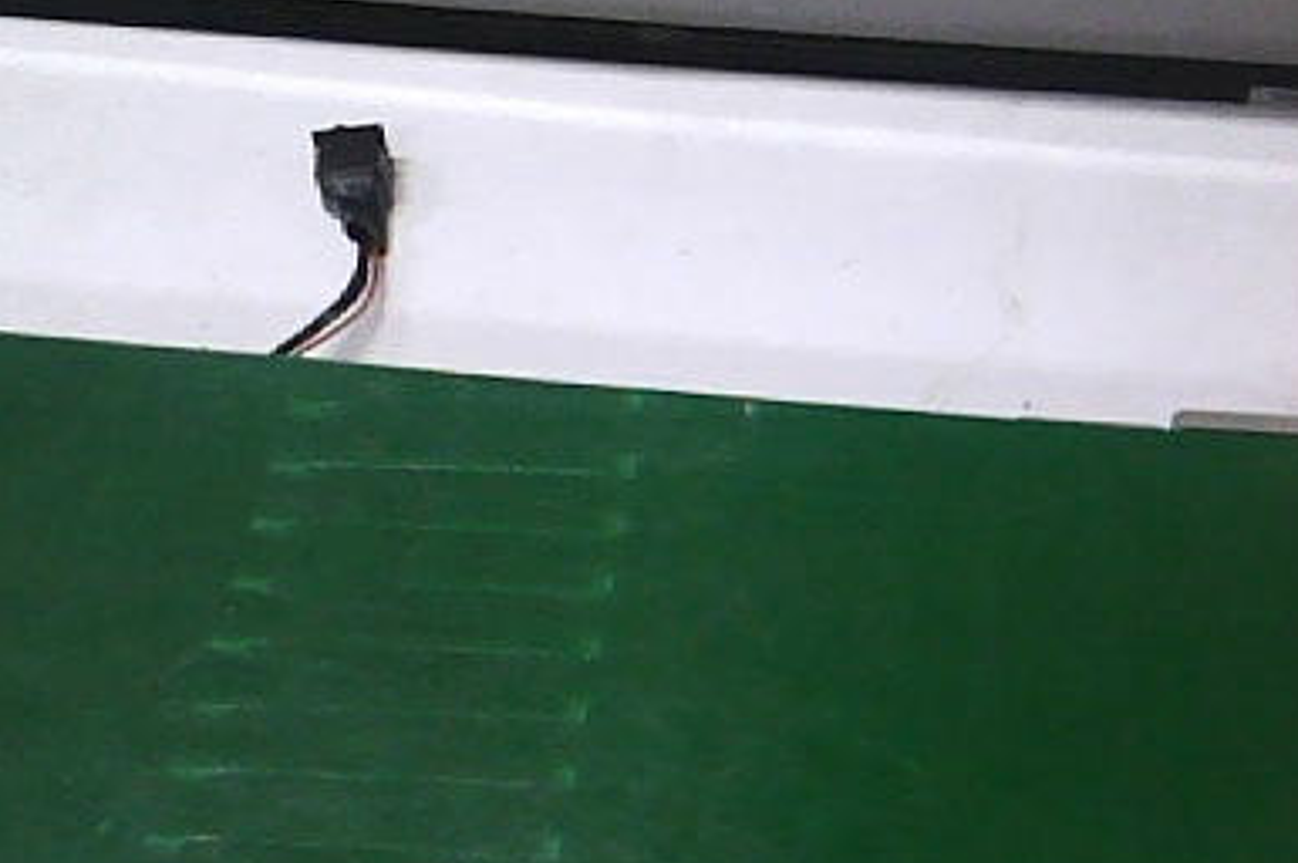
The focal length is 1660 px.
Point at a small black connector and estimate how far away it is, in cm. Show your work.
Pixel: (355, 170)
Opposite edges: (354, 126), (354, 241)
Size in the image = 241 − 126 = 115 px
Actual size ≈ 3.5 cm
Distance from the camera = focal length × actual size / size in the image = 1660 × 3.5 / 115 = 50.5 cm
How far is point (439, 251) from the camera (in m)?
0.48
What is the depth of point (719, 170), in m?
0.49
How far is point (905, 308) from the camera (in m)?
0.46
